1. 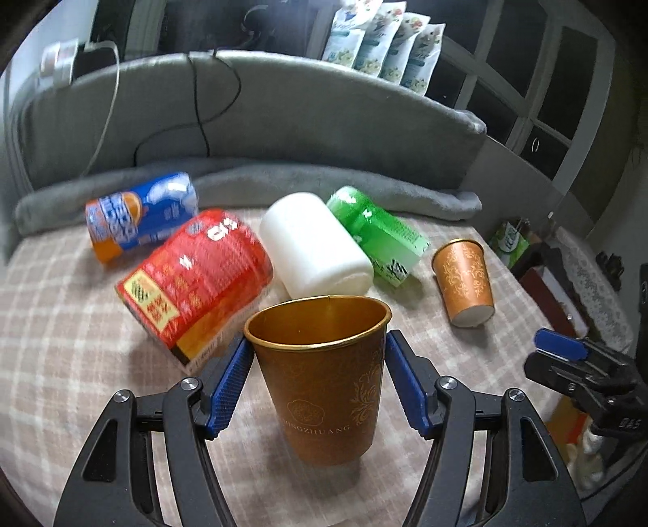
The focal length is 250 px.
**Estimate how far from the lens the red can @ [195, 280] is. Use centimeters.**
13.0

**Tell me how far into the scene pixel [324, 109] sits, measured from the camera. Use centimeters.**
28.6

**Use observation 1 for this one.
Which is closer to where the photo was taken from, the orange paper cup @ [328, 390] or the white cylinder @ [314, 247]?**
orange paper cup

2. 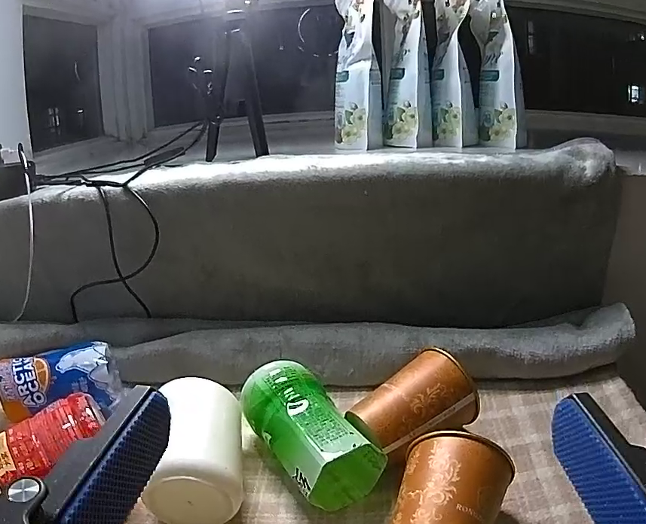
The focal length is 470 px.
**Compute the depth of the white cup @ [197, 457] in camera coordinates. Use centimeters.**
26.6

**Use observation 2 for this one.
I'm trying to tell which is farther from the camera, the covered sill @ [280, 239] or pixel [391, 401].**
covered sill @ [280, 239]

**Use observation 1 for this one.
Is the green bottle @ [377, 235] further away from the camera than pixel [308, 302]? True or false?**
true

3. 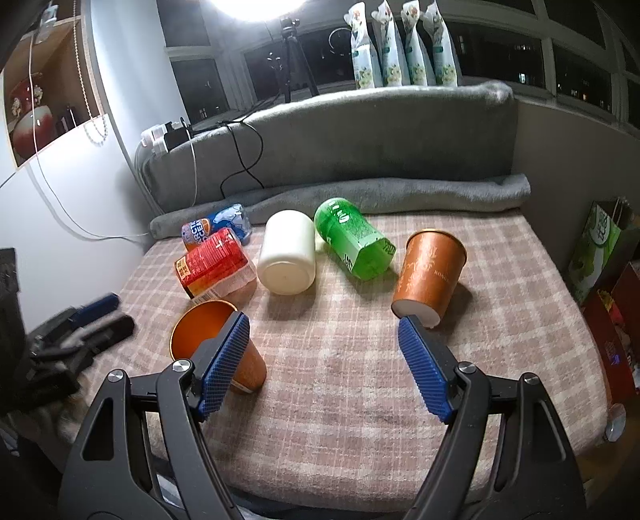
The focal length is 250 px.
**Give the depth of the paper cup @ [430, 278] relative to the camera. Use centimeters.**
21.1

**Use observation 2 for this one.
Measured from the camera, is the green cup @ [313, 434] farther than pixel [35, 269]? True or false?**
false

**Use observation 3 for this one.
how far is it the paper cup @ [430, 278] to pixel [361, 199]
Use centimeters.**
22.3

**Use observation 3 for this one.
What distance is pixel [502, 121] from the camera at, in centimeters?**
28.6

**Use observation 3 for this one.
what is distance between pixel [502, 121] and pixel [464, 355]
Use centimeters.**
37.2

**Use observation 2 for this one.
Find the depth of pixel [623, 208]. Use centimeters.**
39.6

